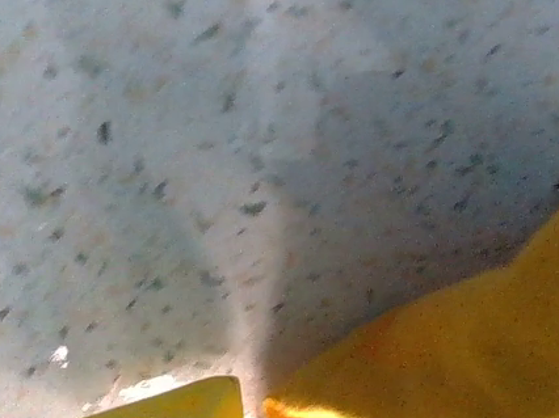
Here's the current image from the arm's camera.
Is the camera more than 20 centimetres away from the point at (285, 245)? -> No.
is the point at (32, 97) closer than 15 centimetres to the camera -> Yes.
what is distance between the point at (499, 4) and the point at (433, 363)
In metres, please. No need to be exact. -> 0.07 metres.
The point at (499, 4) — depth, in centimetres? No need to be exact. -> 9 centimetres.
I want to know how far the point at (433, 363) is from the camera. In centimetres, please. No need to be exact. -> 9 centimetres.
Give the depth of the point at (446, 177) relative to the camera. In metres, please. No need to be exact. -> 0.10 metres.
